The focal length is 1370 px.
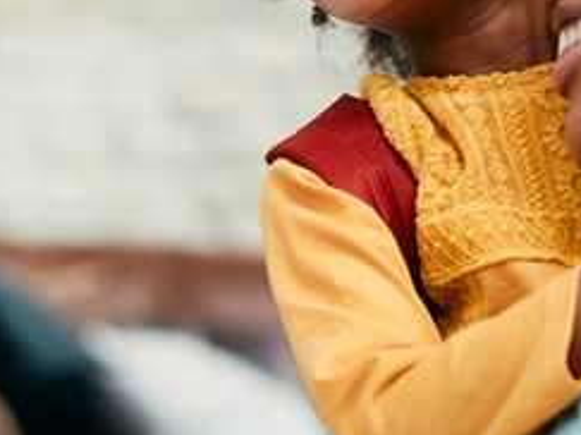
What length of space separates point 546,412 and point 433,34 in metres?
0.51

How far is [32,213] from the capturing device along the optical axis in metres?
4.47

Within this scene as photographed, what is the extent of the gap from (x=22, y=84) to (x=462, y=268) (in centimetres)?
376

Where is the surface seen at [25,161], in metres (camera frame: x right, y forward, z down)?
(-0.86, 4.47, -0.18)

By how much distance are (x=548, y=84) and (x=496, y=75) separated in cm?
5

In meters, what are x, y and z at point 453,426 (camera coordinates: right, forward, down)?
(0.08, 0.69, 0.10)

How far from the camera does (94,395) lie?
3.25 metres

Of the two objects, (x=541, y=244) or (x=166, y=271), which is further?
(x=166, y=271)

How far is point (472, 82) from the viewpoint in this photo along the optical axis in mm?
1029

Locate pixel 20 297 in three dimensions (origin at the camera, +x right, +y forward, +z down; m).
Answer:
(-0.65, 3.33, 0.19)

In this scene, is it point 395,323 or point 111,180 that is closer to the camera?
point 395,323

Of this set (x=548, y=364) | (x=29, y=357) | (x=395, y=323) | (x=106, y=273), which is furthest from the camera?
(x=106, y=273)

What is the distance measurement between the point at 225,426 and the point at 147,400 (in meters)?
0.19

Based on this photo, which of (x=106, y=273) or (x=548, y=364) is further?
(x=106, y=273)

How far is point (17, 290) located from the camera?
134 inches

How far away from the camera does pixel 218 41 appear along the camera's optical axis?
4.54 m

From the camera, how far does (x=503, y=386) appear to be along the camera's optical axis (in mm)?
666

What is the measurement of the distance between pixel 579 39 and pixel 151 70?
12.4 ft

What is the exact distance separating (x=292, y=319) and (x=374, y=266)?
62 millimetres

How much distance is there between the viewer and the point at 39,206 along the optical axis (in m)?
4.47

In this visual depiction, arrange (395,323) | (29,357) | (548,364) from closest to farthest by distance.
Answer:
(548,364) → (395,323) → (29,357)

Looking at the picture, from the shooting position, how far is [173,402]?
10.6 ft

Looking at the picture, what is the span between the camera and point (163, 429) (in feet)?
10.5
